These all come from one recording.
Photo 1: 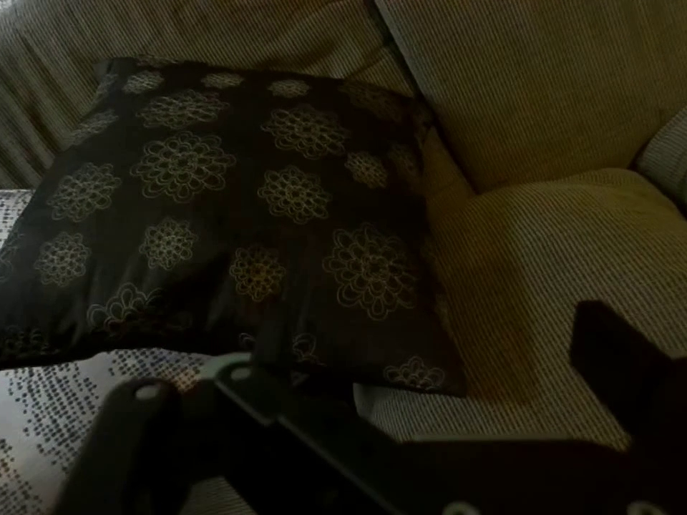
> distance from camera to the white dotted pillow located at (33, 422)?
Roughly 0.64 m.
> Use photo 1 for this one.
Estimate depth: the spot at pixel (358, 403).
Around 0.71 m.
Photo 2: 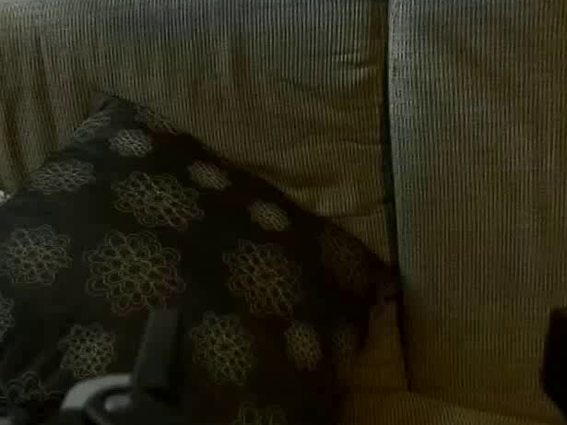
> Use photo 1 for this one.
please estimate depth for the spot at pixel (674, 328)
Around 0.51 m.
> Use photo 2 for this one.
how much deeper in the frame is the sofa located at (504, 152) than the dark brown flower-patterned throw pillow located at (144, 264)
By about 0.17 m.
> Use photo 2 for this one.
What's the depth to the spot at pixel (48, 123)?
It's roughly 0.91 m from the lens.
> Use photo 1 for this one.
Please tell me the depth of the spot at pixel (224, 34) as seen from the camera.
0.73 m or so.
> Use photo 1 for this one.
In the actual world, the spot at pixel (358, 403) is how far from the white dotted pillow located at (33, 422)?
About 0.41 m, straight-line.
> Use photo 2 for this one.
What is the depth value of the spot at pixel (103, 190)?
Roughly 0.73 m from the viewpoint.
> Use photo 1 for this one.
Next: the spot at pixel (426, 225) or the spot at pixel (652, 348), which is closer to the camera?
Pretty sure it's the spot at pixel (652, 348).
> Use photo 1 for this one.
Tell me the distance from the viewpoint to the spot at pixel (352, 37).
The depth is 0.75 m.
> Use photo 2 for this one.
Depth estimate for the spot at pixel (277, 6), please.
I'd say 0.85 m.
